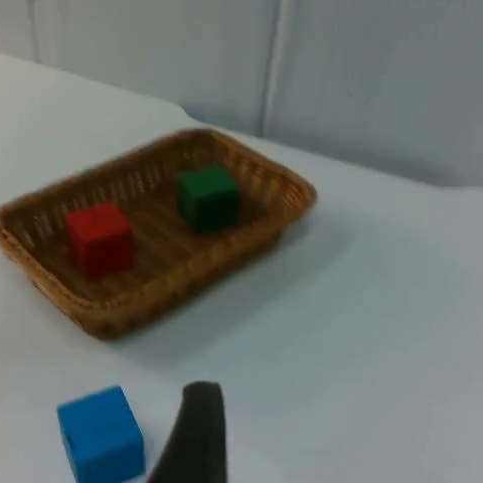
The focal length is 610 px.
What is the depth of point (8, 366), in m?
0.529
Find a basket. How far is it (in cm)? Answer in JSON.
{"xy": [177, 274], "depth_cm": 52.2}
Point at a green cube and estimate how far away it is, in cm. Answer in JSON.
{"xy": [208, 193], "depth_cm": 61.8}
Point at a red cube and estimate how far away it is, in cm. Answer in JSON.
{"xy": [102, 240], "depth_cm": 56.8}
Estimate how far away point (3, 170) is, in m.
0.763
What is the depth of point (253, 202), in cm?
67.7
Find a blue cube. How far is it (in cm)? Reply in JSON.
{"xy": [100, 428], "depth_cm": 42.7}
